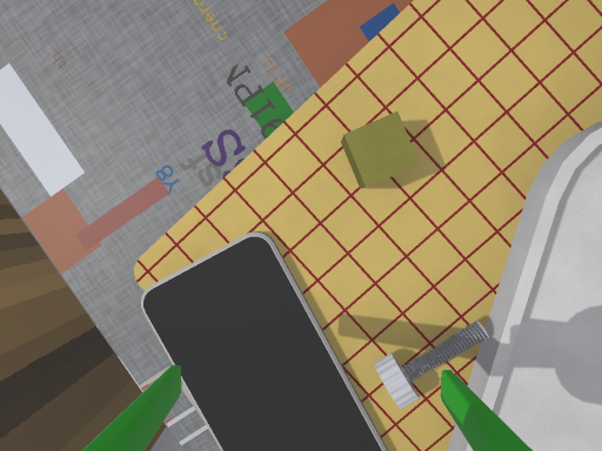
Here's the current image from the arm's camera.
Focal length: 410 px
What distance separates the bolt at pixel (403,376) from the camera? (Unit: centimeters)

18.9 centimetres.

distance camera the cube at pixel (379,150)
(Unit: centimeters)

18.0 centimetres.

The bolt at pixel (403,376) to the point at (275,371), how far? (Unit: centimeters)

6.2 centimetres.

